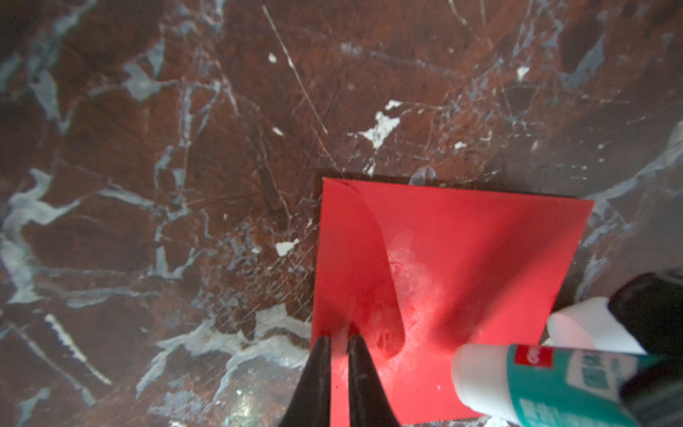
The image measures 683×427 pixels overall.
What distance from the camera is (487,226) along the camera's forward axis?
94mm

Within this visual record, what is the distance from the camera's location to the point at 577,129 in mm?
91

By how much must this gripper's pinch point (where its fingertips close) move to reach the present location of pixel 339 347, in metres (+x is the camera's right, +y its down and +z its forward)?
(0.000, 0.001, 0.003)

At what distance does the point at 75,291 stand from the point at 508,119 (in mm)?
156

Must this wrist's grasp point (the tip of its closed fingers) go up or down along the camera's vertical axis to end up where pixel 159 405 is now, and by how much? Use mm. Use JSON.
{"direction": "down", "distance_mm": 21}

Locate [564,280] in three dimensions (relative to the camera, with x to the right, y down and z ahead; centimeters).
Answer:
(10.4, 3.0, 11.1)

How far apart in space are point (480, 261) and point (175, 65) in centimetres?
12.1

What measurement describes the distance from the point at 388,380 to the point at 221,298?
79 mm

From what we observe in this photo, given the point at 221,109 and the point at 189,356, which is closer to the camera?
the point at 221,109

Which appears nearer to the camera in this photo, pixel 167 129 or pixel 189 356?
pixel 167 129

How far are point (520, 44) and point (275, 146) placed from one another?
8.6cm

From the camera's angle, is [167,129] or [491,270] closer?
[167,129]

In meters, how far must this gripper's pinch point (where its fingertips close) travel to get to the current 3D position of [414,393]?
0.048

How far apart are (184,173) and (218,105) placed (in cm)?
2.2

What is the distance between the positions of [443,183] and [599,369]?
0.063 metres

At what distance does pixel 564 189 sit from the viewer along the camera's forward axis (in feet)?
0.318

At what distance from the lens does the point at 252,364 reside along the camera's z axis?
0.314ft

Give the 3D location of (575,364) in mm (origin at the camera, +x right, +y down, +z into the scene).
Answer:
(66, 40, 67)

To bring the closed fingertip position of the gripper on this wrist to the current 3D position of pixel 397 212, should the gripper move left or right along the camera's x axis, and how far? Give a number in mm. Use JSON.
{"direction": "right", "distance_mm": 21}

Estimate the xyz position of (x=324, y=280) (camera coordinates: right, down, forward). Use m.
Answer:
(-0.006, 0.024, 0.089)

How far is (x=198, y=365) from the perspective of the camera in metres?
0.092

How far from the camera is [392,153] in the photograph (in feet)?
0.268

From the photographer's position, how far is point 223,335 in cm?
9.0

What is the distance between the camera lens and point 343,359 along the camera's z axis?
0.100 meters

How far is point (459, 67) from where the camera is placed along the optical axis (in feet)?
0.255
